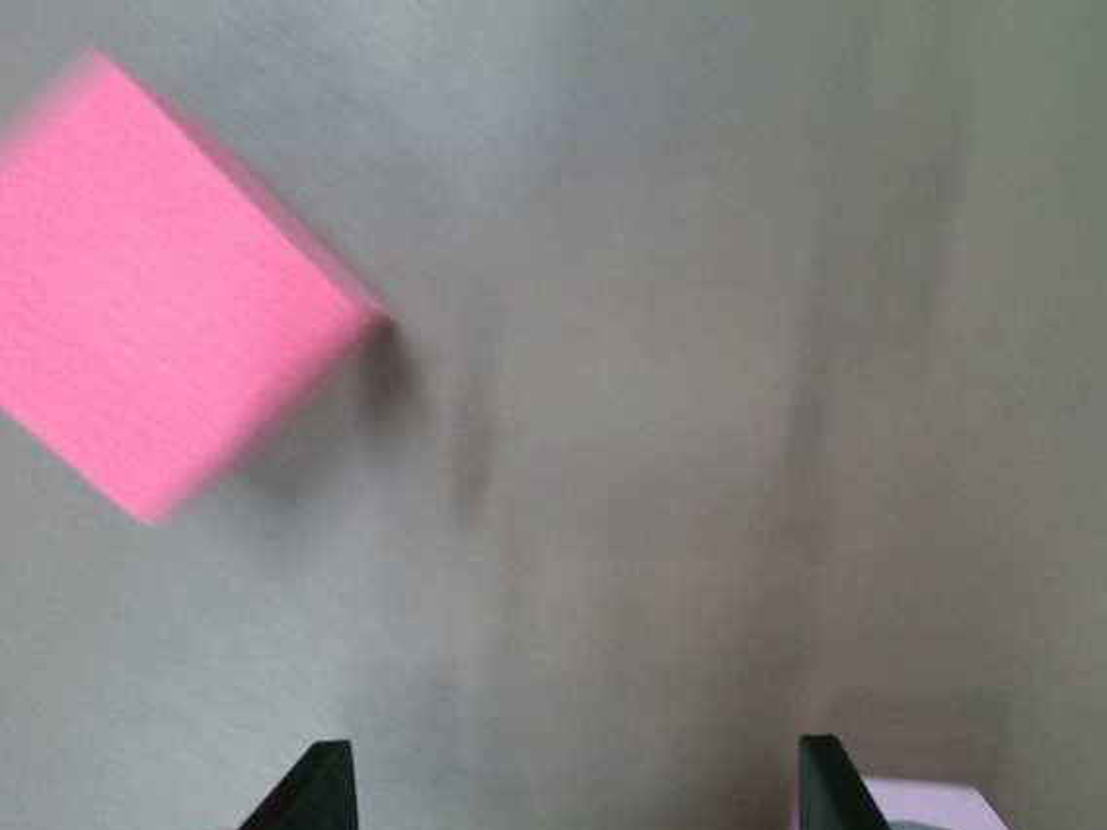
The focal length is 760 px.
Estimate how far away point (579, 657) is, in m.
0.231
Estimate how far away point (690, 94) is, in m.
0.203
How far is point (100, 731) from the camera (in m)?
0.208
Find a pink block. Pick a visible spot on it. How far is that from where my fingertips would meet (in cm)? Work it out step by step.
Where the fingertips would meet: at (578, 745), depth ≈ 16.4 cm
Pink block: at (176, 310), depth ≈ 13.9 cm
Forward = object depth − fingertip depth = 13.9 − 16.4 = -2.5 cm
Right of the fingertips ≈ -7.3 cm
Down from the fingertips ≈ -8.9 cm
Straight-line distance = √(forward² + right² + down²) = √((-2.5)² + (-7.3)² + (-8.9)²) = 11.8 cm
